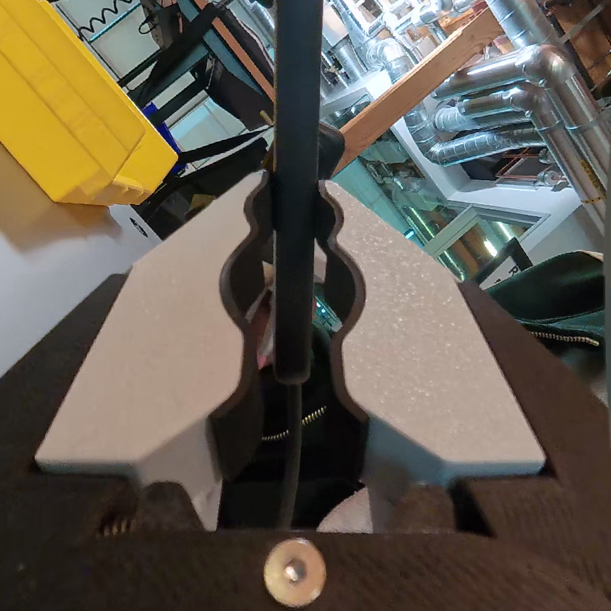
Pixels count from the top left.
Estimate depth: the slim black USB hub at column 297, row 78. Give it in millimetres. 114mm.
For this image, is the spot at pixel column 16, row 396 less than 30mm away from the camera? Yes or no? No.
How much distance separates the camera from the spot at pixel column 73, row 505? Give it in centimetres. 6.4cm.
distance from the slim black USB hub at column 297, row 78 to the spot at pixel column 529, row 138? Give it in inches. 147.5in.
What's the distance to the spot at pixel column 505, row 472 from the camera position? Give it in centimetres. 6.8cm.
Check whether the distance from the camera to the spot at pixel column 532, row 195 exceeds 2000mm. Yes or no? Yes.
